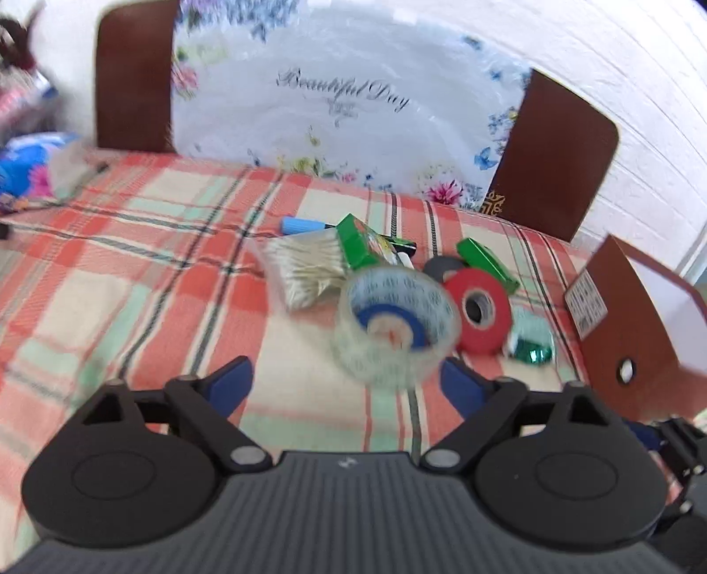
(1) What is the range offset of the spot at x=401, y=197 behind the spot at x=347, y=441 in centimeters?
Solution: 23.0 cm
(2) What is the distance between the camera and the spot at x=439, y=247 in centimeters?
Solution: 33.5 cm
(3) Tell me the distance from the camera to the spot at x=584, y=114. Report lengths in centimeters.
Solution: 32.3 cm
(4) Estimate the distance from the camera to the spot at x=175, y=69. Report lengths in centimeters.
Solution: 31.8 cm
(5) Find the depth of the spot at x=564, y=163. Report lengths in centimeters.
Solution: 37.6 cm
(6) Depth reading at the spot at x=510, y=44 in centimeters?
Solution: 29.7 cm
